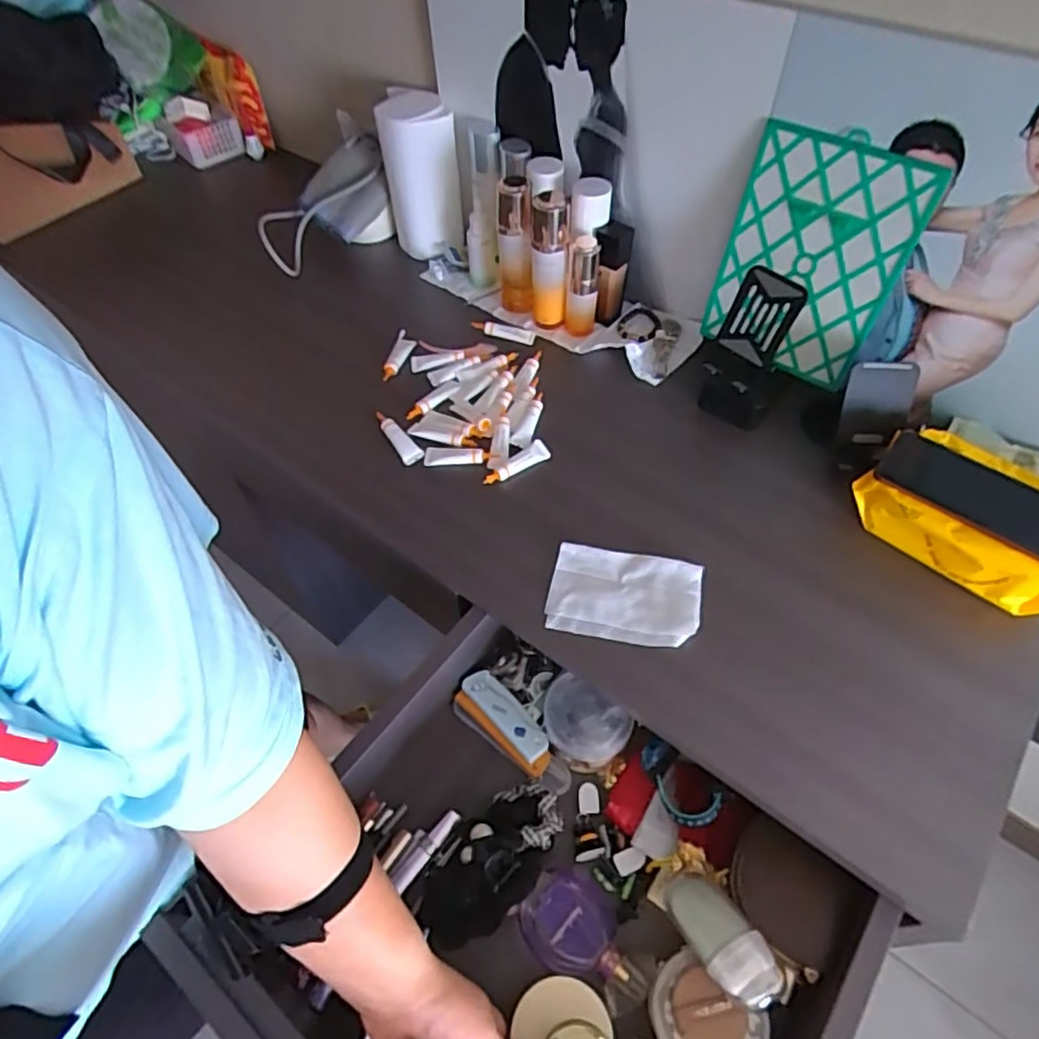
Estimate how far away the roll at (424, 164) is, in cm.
87.8
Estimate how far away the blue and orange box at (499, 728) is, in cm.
62.9
